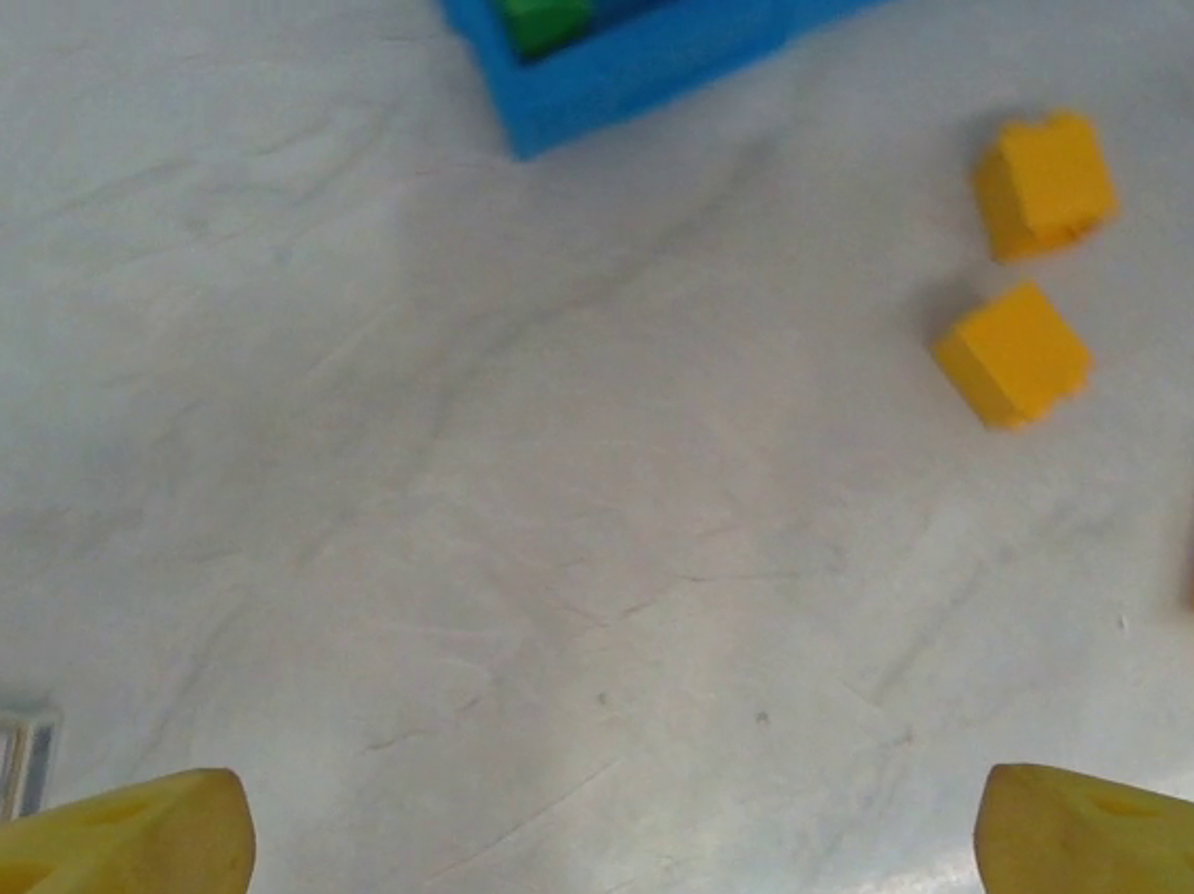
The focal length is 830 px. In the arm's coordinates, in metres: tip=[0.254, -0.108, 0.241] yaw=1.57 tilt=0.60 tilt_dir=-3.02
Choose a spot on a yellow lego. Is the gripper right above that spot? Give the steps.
Yellow lego: at (1043, 181)
Spot straight below the gripper: (655, 673)
Offset right in the image: about 0.140 m
Offset up in the image: about 0.172 m
Image right, in the arm's axes = (cos(yaw), sin(yaw)) = (cos(1.57), sin(1.57)) = (0.001, 1.000)
Image up, in the arm's axes = (-sin(yaw), cos(yaw)) = (-1.000, 0.001)
Move = offset right * image right + offset up * image up = 0.140 * (0.001, 1.000) + 0.172 * (-1.000, 0.001) = (-0.172, 0.140) m
New position = tip + move = (0.254, -0.108) + (-0.172, 0.140) = (0.082, 0.032) m
Length of the move = sqrt((-0.172)^2 + 0.140^2) = 0.222 m
Lined up (within 0.02 m)? 0.222 >= 0.02, so no
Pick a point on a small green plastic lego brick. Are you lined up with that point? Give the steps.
Small green plastic lego brick: at (544, 24)
Spot straight below the gripper: (655, 673)
Offset right in the image: about -0.040 m
Offset up in the image: about 0.252 m
Image right, in the arm's axes = (cos(yaw), sin(yaw)) = (cos(1.57), sin(1.57)) = (0.001, 1.000)
Image up, in the arm's axes = (-sin(yaw), cos(yaw)) = (-1.000, 0.001)
Move = offset right * image right + offset up * image up = -0.040 * (0.001, 1.000) + 0.252 * (-1.000, 0.001) = (-0.252, -0.040) m
New position = tip + move = (0.254, -0.108) + (-0.252, -0.040) = (0.002, -0.148) m
Length of the move = sqrt((-0.252)^2 + (-0.040)^2) = 0.255 m
Lined up (within 0.02 m)? 0.255 >= 0.02, so no
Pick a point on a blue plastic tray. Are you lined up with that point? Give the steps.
Blue plastic tray: at (651, 47)
Spot straight below the gripper: (655, 673)
Offset right in the image: about 0.003 m
Offset up in the image: about 0.215 m
Image right, in the arm's axes = (cos(yaw), sin(yaw)) = (cos(1.57), sin(1.57)) = (0.001, 1.000)
Image up, in the arm's axes = (-sin(yaw), cos(yaw)) = (-1.000, 0.001)
Move = offset right * image right + offset up * image up = 0.003 * (0.001, 1.000) + 0.215 * (-1.000, 0.001) = (-0.215, 0.003) m
New position = tip + move = (0.254, -0.108) + (-0.215, 0.003) = (0.039, -0.105) m
Length of the move = sqrt((-0.215)^2 + 0.003^2) = 0.215 m
Lined up (within 0.02 m)? 0.215 >= 0.02, so no
